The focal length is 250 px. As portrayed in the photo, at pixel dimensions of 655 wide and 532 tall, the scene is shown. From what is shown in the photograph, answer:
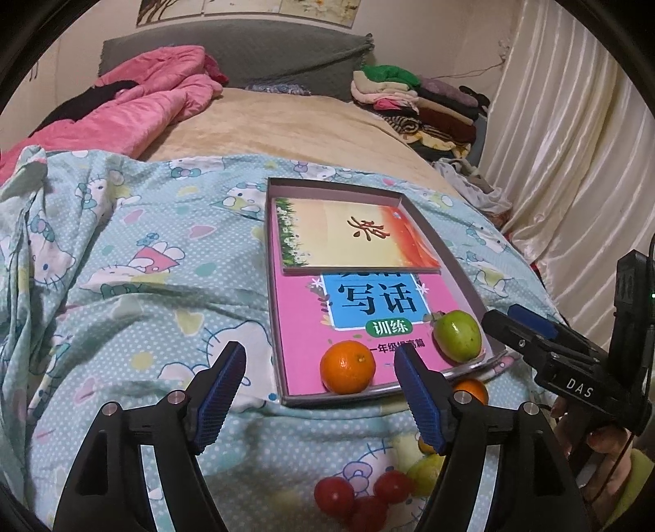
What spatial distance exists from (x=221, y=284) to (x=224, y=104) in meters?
1.064

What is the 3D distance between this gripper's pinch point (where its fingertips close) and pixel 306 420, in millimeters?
61

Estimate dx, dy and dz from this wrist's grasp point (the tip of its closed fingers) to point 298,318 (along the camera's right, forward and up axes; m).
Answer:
(-0.021, 0.091, 0.001)

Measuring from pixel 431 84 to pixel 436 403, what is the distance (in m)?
1.936

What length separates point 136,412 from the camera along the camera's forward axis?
0.202 ft

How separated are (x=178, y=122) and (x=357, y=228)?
2.385 ft

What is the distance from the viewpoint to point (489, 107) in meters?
1.151

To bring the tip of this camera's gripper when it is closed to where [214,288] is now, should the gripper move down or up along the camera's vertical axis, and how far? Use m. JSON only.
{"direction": "up", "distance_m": 0.028}

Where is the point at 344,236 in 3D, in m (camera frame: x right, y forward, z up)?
(0.026, 0.302, 0.053)

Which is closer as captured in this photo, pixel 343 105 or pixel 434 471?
pixel 434 471

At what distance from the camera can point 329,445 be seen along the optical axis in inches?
5.79

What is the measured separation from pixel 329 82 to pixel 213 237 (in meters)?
1.869

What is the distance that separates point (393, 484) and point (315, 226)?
28.1 centimetres

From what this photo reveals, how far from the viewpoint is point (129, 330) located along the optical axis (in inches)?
6.78

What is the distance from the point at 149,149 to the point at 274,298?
532mm

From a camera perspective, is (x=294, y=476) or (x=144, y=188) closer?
(x=294, y=476)

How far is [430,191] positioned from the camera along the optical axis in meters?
0.495

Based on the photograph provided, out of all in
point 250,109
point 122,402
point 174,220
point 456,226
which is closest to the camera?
point 122,402

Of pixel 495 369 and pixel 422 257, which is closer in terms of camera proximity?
pixel 495 369

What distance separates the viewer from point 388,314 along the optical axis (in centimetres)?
24.6

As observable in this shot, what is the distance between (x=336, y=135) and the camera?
68.6cm

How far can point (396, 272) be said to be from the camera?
291 millimetres

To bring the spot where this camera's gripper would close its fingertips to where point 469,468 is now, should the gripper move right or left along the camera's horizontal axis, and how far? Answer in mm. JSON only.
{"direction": "right", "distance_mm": 39}

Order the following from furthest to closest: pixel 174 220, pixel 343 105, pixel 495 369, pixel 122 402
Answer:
1. pixel 343 105
2. pixel 174 220
3. pixel 495 369
4. pixel 122 402

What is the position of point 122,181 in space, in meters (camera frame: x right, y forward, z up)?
(-0.311, 0.278, 0.154)

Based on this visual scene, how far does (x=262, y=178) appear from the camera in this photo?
15.15 inches

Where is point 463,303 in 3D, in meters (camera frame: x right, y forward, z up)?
(0.170, 0.270, -0.028)
